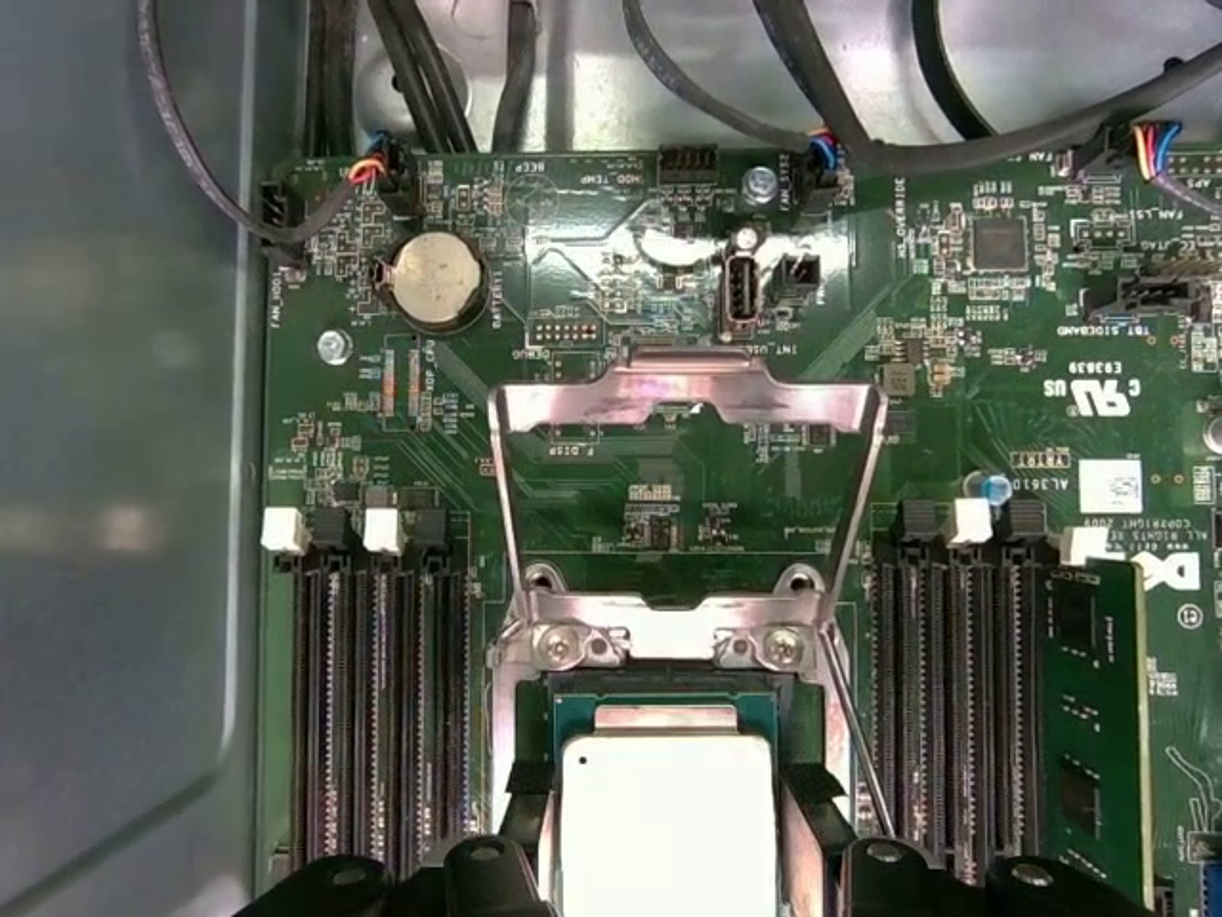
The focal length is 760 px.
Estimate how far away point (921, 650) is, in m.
0.157
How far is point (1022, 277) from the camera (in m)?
0.163
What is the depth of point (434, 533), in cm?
14.8
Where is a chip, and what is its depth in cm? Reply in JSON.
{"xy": [999, 237], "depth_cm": 16.3}
